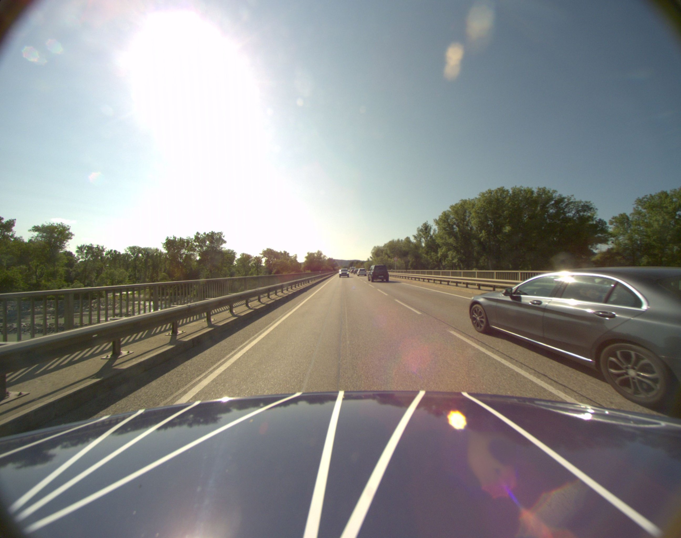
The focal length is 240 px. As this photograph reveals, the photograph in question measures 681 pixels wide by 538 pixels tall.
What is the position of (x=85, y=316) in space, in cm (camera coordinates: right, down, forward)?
(-482, 84, 450)

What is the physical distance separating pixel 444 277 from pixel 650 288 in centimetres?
1514

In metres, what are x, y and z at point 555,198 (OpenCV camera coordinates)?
(67.17, -22.85, 75.06)

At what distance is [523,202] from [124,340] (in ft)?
314

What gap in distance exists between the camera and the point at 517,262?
7883cm

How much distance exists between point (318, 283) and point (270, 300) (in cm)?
1660

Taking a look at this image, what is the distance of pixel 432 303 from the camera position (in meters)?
10.3

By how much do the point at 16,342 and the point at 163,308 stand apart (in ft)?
9.41

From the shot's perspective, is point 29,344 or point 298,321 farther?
point 298,321

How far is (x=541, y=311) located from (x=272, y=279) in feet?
48.2

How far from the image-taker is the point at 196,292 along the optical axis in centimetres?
790

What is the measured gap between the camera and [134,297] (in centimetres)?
553

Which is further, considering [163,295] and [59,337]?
[163,295]

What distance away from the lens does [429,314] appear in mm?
8151

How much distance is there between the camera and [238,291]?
36.3 feet

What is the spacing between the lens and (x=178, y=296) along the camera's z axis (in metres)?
7.01

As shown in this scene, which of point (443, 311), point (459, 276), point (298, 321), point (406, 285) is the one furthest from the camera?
point (406, 285)

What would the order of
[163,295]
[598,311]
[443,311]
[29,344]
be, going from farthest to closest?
[443,311], [163,295], [29,344], [598,311]

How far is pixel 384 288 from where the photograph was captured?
18801mm

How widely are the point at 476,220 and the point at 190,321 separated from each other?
3420 inches

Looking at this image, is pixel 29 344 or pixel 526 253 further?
pixel 526 253

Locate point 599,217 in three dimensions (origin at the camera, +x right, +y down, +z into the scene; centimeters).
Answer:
(7541, -1574, 7000)

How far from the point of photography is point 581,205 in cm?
7423
